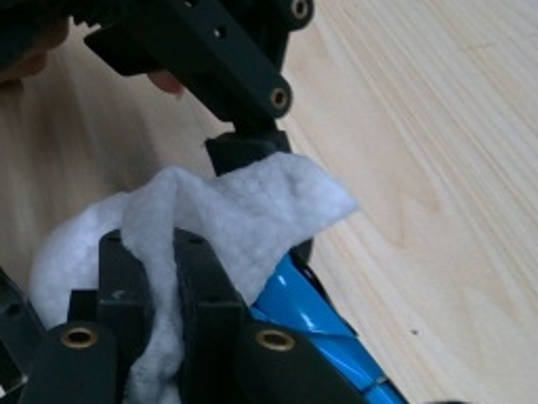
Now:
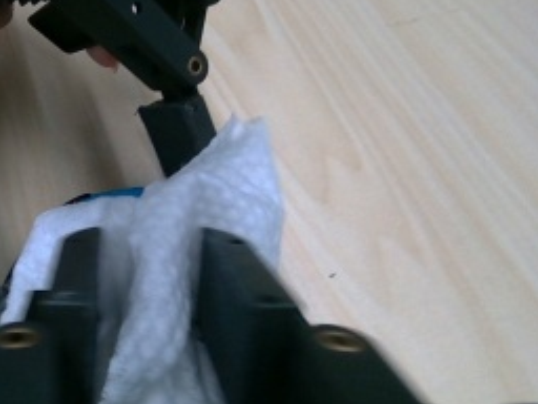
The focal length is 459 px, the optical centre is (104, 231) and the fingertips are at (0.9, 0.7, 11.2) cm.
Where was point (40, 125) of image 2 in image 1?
[88, 151]
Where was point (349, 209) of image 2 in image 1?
[430, 255]
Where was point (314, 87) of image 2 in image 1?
[383, 116]
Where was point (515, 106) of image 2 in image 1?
out of view
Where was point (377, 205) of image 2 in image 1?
[460, 251]
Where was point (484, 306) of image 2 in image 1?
out of view
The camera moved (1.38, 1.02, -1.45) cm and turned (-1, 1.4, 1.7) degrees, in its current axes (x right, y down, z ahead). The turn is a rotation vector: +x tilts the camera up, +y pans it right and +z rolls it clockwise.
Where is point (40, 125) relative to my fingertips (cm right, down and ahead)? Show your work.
Same point in image 1: (88, 151)
Lens distortion: small
Corrected for the turn = (88, 151) rotated by (1, -1.4, -1.7) degrees = (74, 143)
Disparity in x = 74 − 40 = 34 px
Pixels from centre = 74 − 104 = -30 px
Depth = (focal length × move right − pixels from centre × move ahead) / disparity = (459 × 1.38 − (-30) × (-1.45)) / 34 = (633.42 − 43.5) / 34 = 589.92 / 34 = 17.4 cm
Right of the camera = (x − centre x) × depth / focal length = (40 − 104) × 17.4 / 459 = -2.4 cm
Down from the camera = (y − centre y) × depth / focal length = (125 − 231) × 17.4 / 459 = -4.0 cm
From the fingertips = (right, down, depth) − fingertips = (-2.4, -4.0, 17.4) − (0.9, 0.7, 11.2) = (-3.3, -4.7, 6.2) cm
Would closing now pinch that exact spot? no
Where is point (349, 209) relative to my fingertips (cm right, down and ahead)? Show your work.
Same point in image 1: (430, 255)
Lens distortion: small
Corrected for the turn = (430, 255) rotated by (1, -1.4, -1.7) degrees = (414, 237)
Disparity in x = 414 − 349 = 65 px
Pixels from centre = 414 − 104 = 310 px
Depth = (focal length × move right − pixels from centre × move ahead) / disparity = (459 × 1.38 − 310 × (-1.45)) / 65 = (633.42 − (-449.5)) / 65 = 1082.92 / 65 = 16.7 cm
Right of the camera = (x − centre x) × depth / focal length = (349 − 104) × 16.7 / 459 = 8.9 cm
Down from the camera = (y − centre y) × depth / focal length = (209 − 231) × 16.7 / 459 = -0.8 cm
From the fingertips = (right, down, depth) − fingertips = (8.9, -0.8, 16.7) − (0.9, 0.7, 11.2) = (8.0, -1.5, 5.5) cm
Would closing now pinch that exact spot? no
